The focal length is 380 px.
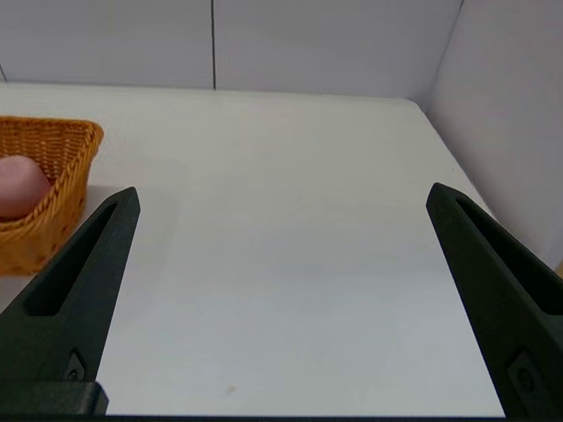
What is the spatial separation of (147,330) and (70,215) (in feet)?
0.462

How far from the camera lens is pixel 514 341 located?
0.085 metres

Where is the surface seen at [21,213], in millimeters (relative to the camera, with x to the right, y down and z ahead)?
(-266, 2, 364)

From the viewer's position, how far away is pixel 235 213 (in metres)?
0.417

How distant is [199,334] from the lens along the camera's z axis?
0.297 metres

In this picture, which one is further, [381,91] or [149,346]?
[381,91]

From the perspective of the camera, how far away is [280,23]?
617 millimetres

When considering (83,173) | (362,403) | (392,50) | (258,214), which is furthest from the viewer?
(392,50)

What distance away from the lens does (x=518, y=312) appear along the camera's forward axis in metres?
0.084

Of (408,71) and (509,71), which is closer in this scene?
(509,71)

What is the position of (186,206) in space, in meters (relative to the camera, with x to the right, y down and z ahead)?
(-0.108, -0.006, 0.421)

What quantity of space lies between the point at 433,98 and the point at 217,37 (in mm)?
394

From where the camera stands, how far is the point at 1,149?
39.2cm

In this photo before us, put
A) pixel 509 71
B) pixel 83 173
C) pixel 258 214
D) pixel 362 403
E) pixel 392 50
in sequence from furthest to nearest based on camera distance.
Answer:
1. pixel 392 50
2. pixel 509 71
3. pixel 258 214
4. pixel 83 173
5. pixel 362 403

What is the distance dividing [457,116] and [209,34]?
417 mm

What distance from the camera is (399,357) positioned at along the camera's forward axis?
30.0 centimetres

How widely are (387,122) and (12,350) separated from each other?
62.6 cm

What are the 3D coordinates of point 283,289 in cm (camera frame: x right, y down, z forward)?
(0.1, 7.1, 34.1)

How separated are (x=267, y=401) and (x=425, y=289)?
0.179m

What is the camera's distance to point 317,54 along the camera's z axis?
65.3cm

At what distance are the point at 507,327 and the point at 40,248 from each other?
13.27 inches

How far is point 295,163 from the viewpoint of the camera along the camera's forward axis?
507 millimetres

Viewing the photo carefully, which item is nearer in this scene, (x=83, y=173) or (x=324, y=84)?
(x=83, y=173)
